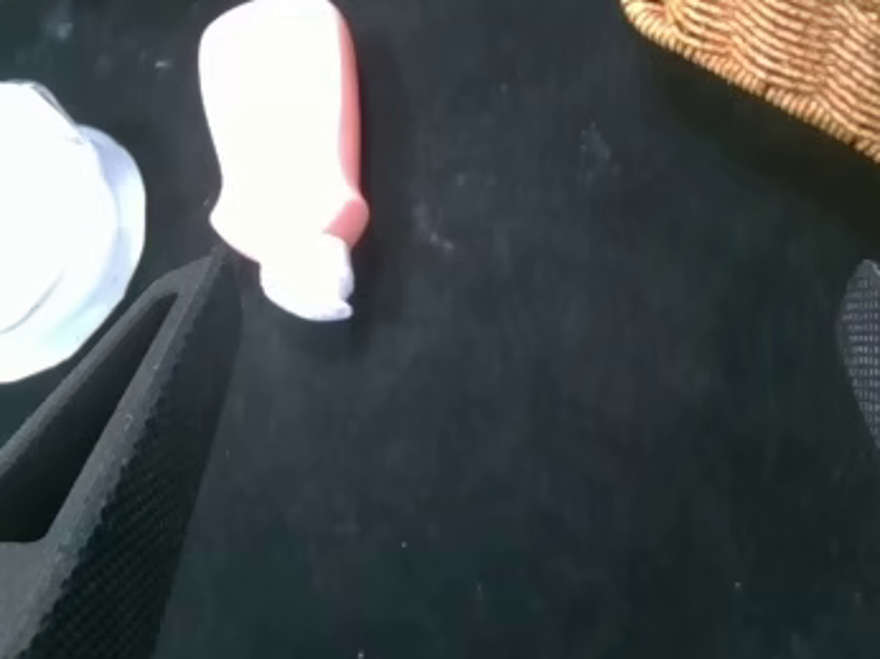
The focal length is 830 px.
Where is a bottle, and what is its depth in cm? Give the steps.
Pixel: (275, 47)
Endpoints: (221, 163), (358, 153)
Size in pixels = √((358 - 221)² + (163 - 153)²) = 137 px
Physical size ≈ 4.7 cm
Distance from the camera = focal length · physical size / size in pixels = 830 · 4.7 / 137 = 28.5 cm
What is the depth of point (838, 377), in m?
0.236
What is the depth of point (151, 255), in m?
0.298
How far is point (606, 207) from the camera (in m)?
0.268
